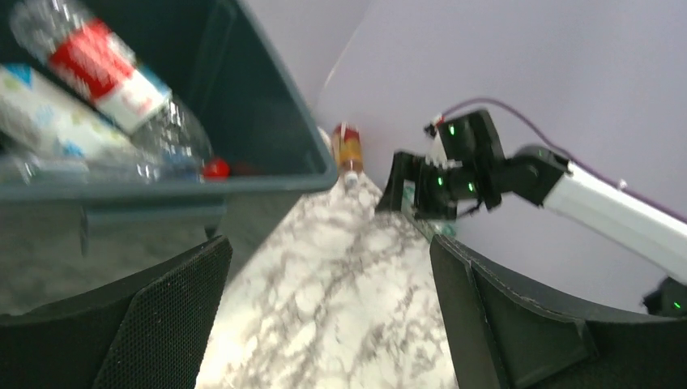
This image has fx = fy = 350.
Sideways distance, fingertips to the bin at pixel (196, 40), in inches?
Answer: 7.0in left
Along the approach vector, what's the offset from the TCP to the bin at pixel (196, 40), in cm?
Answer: 35.5cm
